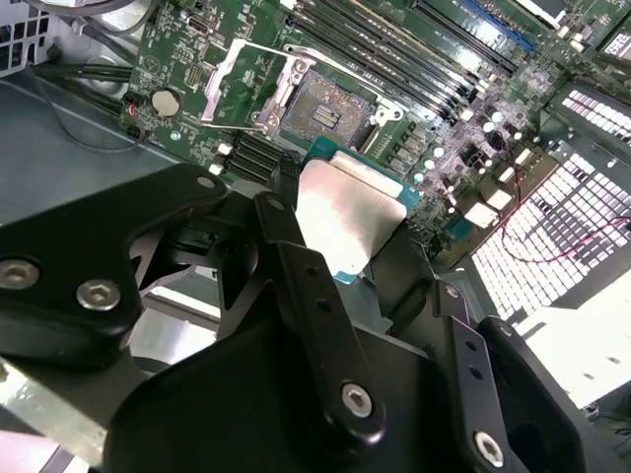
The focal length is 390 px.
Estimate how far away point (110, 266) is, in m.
0.066
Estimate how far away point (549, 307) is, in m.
0.231
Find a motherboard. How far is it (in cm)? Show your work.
Location: (437, 89)
Edges: (125, 128), (539, 128)
Span in the image = 539 − 125 = 414 px
Actual span ≈ 32.8 cm
Distance from the camera = focal length × actual span ÷ span in the image = 390 × 32.8 ÷ 414 = 30.9 cm
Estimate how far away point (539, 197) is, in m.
0.294
